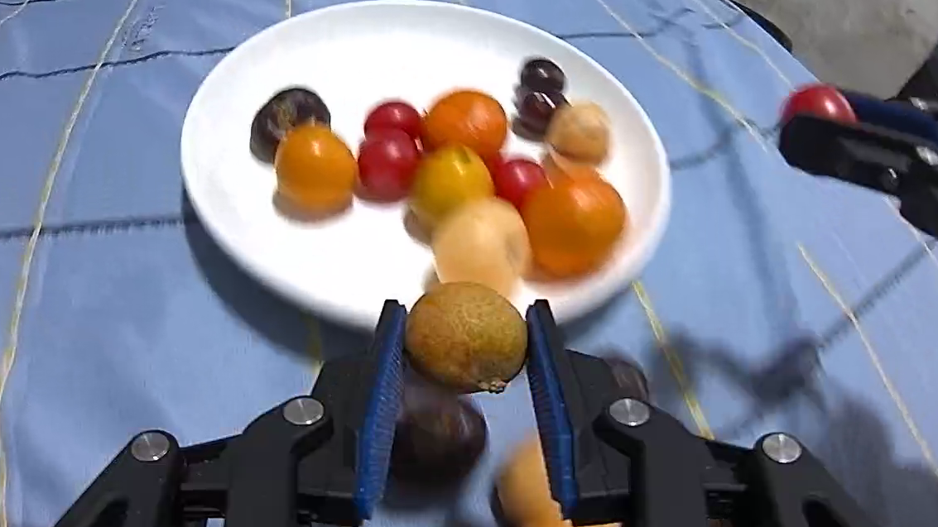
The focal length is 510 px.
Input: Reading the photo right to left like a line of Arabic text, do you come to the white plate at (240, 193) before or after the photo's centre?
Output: after
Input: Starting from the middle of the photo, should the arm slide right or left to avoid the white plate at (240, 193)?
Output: right
